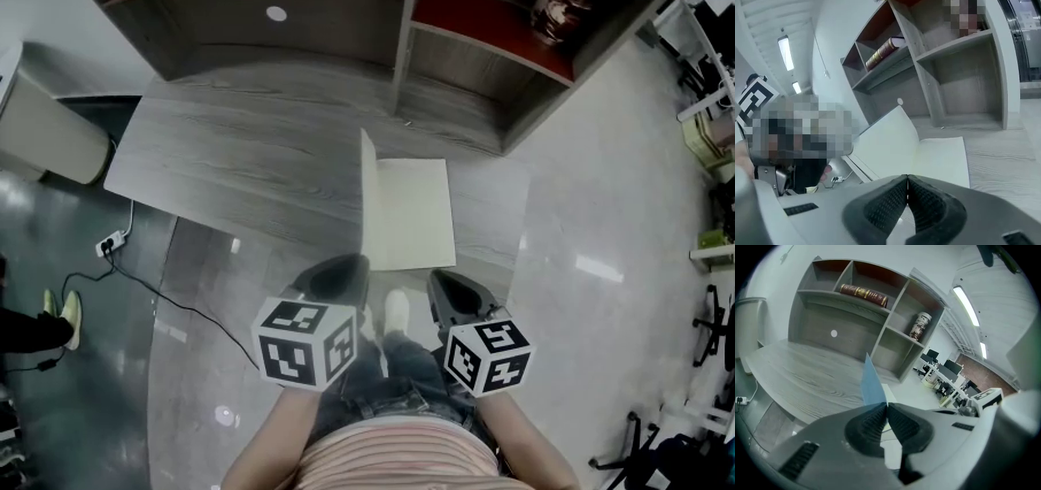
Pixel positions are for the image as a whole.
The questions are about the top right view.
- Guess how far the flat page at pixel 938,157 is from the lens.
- About 0.234 metres.
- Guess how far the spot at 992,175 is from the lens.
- About 0.114 metres.
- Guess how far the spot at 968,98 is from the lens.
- About 0.334 metres.
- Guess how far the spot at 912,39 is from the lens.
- About 0.300 metres.
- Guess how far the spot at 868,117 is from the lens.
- About 0.867 metres.
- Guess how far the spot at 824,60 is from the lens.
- About 1.395 metres.
